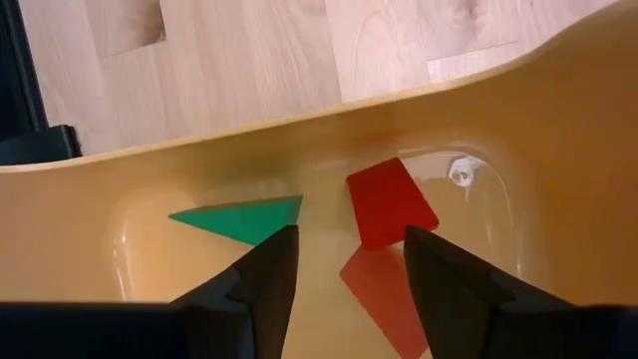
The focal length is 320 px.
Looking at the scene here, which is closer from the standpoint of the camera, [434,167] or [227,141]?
[227,141]

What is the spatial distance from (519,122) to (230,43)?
155mm

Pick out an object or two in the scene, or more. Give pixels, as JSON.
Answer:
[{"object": "green block", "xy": [244, 216]}, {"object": "red block", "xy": [392, 202]}]

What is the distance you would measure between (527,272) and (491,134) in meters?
0.075

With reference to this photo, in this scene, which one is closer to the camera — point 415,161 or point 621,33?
point 621,33

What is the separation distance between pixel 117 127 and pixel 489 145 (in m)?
0.217

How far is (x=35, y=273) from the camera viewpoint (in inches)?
6.02

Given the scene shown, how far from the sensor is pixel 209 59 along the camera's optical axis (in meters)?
0.187

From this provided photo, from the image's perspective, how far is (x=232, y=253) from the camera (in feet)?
0.625

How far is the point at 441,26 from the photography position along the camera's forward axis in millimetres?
167

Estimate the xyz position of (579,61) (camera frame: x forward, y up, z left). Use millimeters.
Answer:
(82, 31, -66)

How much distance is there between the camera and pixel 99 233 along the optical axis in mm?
185

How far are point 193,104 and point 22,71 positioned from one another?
0.119m

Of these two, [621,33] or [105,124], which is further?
[105,124]

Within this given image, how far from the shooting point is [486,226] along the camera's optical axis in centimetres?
16.9

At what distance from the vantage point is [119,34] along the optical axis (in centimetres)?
19.4

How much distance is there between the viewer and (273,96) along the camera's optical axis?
0.183m

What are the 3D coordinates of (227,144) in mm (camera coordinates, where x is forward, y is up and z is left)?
(121, 14, 35)
